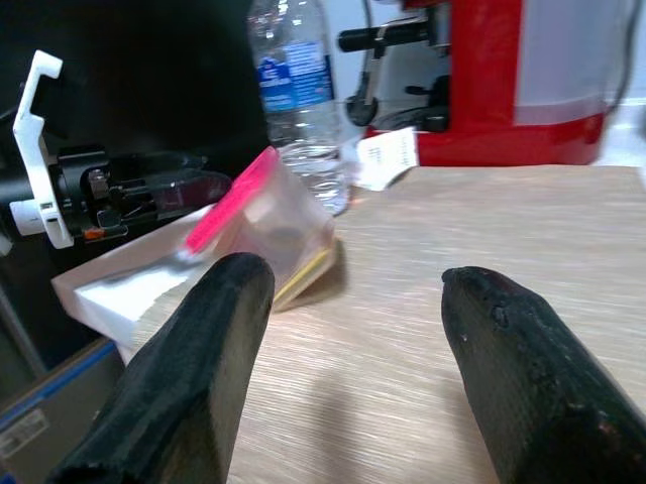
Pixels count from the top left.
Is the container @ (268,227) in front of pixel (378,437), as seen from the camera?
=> no
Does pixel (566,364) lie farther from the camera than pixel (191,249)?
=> no
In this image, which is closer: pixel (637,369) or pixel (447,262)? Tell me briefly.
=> Should be pixel (637,369).
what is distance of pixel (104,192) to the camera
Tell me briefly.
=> Approximately 9.2 inches.
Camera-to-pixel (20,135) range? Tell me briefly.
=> 8.5 inches from the camera.
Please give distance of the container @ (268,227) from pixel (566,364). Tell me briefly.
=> About 6.5 inches.
